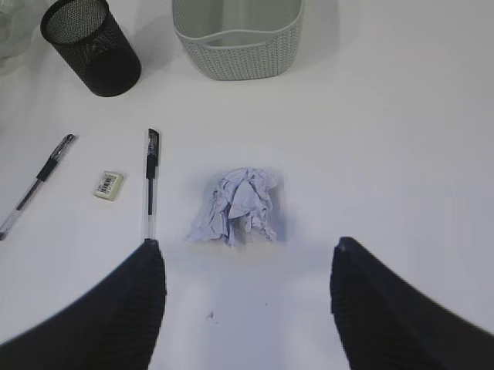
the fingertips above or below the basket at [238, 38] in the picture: below
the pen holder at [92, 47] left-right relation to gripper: left
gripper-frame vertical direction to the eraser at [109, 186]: down
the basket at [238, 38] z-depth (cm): 41.1
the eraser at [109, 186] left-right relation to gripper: left
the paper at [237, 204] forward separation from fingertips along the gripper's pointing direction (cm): 23.7
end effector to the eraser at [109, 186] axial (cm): 30.5
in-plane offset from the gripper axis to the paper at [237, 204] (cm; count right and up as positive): -0.4, -11.8
